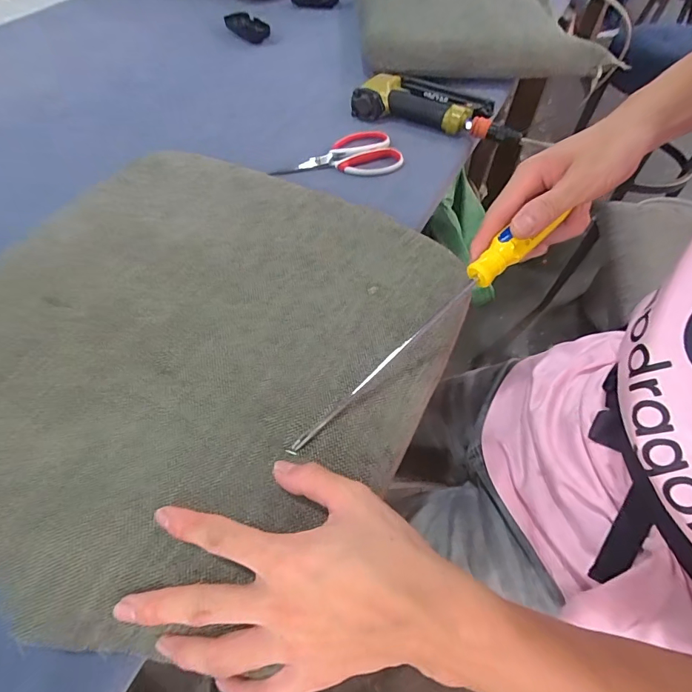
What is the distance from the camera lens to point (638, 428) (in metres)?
0.304

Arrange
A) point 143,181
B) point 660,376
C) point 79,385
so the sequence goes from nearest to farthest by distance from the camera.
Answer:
point 660,376, point 79,385, point 143,181

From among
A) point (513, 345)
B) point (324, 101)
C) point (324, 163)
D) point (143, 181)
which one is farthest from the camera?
point (513, 345)

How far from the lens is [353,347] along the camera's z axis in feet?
1.225

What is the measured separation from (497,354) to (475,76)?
2.675ft

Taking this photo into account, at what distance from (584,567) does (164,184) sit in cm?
55.8

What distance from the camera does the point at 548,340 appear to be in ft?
4.600

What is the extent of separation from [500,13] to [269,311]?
33.09 inches

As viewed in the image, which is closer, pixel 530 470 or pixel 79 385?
pixel 79 385

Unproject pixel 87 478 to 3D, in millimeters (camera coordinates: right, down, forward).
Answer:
(-179, 92, 300)

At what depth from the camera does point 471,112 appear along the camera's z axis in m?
0.678

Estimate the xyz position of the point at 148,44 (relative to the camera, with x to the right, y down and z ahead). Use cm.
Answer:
(-37.0, -56.6, 81.3)

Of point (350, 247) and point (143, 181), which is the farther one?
point (143, 181)

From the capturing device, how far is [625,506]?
1.141ft

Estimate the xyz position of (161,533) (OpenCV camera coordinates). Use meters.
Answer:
(-0.121, 0.123, 0.283)

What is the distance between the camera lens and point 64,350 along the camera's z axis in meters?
0.360

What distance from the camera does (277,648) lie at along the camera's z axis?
0.246 m

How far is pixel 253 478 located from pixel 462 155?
1.863 ft

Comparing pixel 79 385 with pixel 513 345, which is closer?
pixel 79 385

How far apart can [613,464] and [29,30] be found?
1.218 meters

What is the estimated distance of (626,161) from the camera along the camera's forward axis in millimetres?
327

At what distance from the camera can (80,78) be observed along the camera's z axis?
2.456ft

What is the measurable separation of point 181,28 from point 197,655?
3.494 ft
